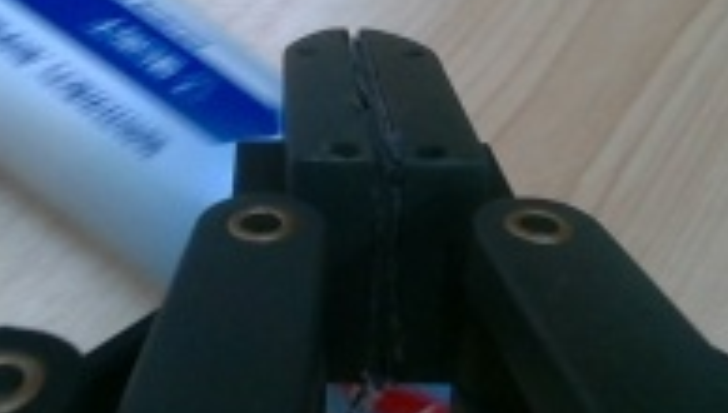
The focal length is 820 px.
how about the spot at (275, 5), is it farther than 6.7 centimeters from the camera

Yep

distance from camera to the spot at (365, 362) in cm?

8.8

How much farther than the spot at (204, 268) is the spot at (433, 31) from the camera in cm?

9.5

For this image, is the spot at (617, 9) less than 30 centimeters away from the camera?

Yep

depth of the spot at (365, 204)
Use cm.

8.5

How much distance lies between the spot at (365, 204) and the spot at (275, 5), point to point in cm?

8.7

